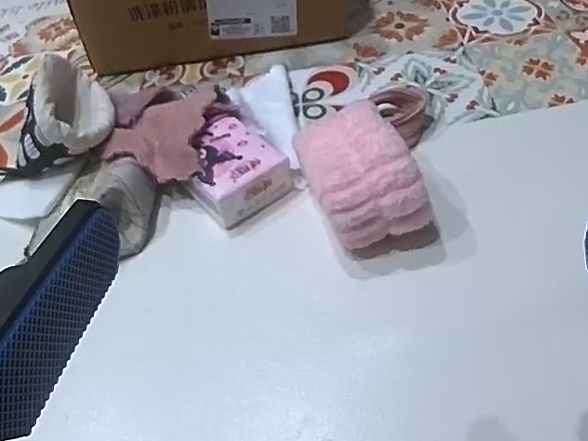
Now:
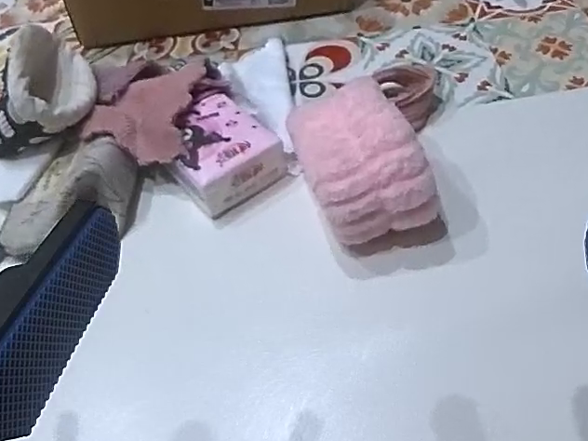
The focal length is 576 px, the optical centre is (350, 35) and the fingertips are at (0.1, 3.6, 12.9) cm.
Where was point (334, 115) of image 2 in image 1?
[335, 134]
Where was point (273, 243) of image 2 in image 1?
[279, 251]
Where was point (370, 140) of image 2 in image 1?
[368, 154]
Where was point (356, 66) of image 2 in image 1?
[354, 89]
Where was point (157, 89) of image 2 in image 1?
[172, 113]
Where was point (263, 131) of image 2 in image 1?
[271, 150]
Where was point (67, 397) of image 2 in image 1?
[76, 404]
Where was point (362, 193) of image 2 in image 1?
[362, 201]
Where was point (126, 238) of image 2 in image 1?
[146, 249]
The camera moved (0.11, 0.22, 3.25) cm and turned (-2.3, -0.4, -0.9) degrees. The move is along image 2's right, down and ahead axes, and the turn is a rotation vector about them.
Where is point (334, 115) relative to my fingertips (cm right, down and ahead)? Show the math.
In image 1: (335, 134)
Lens distortion: small
Without the rotation = (335, 134) rotated by (2.3, 0.4, 0.9) degrees = (338, 110)
Disparity in y = 110 − 115 = -5 px, too small to triangulate
Depth ≈ 26.7 cm
Right of the camera = (x − centre x) × depth / focal length = (334 − 350) × 26.7 / 576 = -0.7 cm
Down from the camera = (y − centre y) × depth / focal length = (115 − 35) × 26.7 / 576 = 3.7 cm
From the fingertips = (right, down, depth) − fingertips = (-0.7, 3.7, 26.7) − (0.1, 3.6, 12.9) = (-0.8, 0.1, 13.8) cm
Between the fingers? no
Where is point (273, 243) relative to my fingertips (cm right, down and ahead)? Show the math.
In image 1: (279, 251)
Lens distortion: too large to triangulate
Depth ≈ 26.9 cm
Right of the camera ≈ -3.8 cm
Down from the camera ≈ 10.2 cm
From the fingertips = (right, down, depth) − fingertips = (-3.8, 10.2, 26.9) − (0.1, 3.6, 12.9) = (-3.9, 6.6, 14.0) cm
Between the fingers? no
